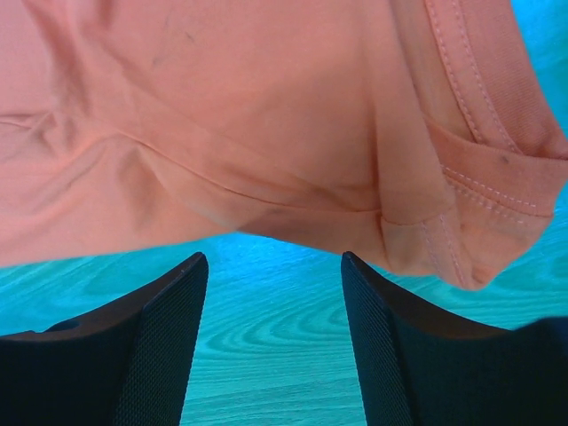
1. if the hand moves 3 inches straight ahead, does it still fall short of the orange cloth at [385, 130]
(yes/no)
no
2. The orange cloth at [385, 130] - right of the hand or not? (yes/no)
yes
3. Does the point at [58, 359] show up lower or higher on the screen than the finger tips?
lower
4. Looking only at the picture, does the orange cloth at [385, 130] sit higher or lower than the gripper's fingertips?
higher
